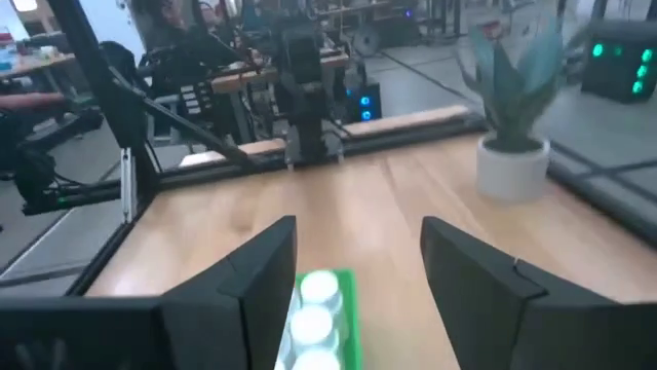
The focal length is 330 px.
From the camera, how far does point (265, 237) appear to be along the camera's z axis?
0.294 feet

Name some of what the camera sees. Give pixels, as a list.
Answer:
- basket [339,319]

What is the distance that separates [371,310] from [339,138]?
1.428 feet

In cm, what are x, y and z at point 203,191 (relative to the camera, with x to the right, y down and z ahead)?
(-26.9, 1.5, 71.4)

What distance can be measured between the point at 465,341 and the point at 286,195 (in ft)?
1.851

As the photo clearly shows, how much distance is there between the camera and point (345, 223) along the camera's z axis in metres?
0.524

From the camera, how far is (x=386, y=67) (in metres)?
4.760

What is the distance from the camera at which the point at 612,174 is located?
2009 mm

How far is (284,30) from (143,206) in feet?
1.487

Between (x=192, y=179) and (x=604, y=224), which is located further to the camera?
(x=192, y=179)

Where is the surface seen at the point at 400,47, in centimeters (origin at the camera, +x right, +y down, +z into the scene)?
(106.0, -201.5, 489.5)

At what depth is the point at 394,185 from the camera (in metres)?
0.599

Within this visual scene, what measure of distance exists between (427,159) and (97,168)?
2.918m

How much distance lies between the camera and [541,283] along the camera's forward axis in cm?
6.4

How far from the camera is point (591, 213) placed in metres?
0.441

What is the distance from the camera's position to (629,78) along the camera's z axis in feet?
9.042

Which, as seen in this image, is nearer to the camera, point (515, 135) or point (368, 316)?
point (368, 316)
